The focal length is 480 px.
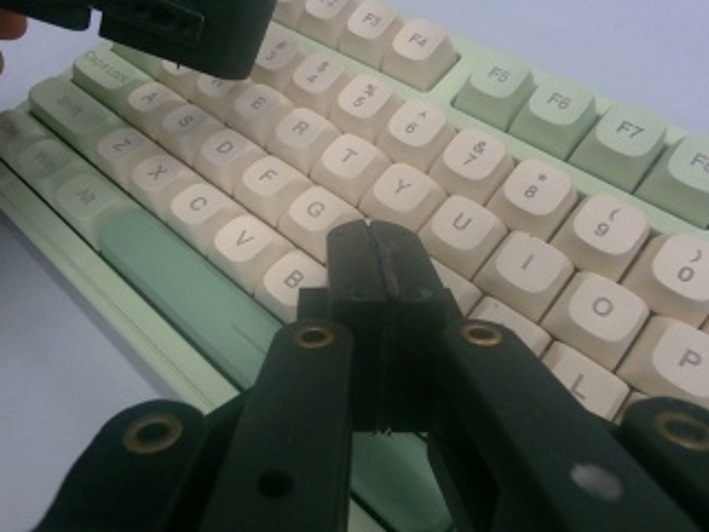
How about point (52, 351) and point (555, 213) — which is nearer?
point (555, 213)

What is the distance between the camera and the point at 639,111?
126 mm

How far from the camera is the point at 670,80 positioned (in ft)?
0.614

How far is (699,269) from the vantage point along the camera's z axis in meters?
0.109

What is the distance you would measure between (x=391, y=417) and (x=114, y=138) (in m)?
0.124

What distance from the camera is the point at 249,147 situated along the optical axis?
0.142 meters

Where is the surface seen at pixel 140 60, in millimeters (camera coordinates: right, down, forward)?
(-77, -73, 168)

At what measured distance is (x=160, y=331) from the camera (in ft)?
0.401

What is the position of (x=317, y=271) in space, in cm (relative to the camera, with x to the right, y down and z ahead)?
(-0.9, 0.1, 12.1)

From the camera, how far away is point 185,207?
0.132 meters

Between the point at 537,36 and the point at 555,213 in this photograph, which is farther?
the point at 537,36

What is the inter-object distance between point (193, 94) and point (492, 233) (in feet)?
0.351

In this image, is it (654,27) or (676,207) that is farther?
(654,27)

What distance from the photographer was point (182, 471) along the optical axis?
48mm

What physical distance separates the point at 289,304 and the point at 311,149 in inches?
1.95

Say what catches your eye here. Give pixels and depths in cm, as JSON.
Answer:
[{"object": "green space bar", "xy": [187, 284], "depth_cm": 12.3}]

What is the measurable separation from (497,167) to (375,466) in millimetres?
79

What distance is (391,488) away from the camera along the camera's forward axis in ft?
0.324
